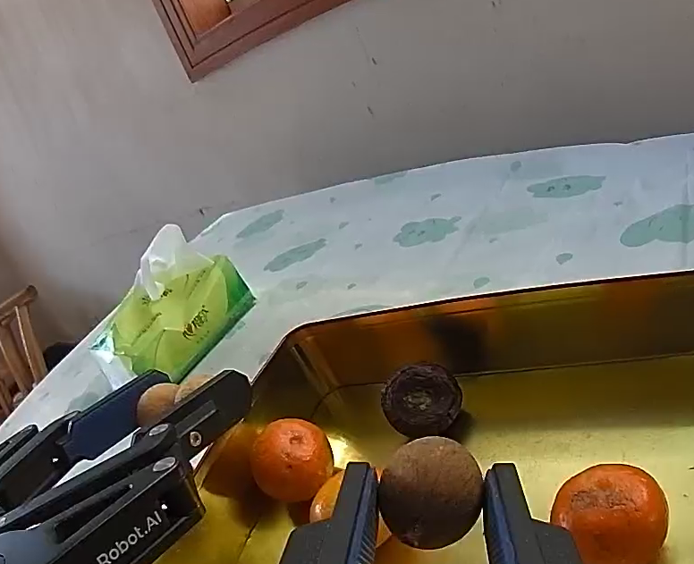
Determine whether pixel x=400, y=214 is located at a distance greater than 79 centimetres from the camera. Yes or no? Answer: no
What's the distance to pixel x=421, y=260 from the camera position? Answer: 43.1 centimetres or so.
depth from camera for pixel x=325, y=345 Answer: It's 31.1 centimetres away.
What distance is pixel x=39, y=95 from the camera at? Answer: Roughly 127.6 centimetres.
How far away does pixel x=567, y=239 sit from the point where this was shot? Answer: Close to 36.4 centimetres.
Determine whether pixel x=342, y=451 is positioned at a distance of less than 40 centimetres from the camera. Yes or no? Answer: yes
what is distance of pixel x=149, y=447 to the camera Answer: I'd say 15.5 centimetres.
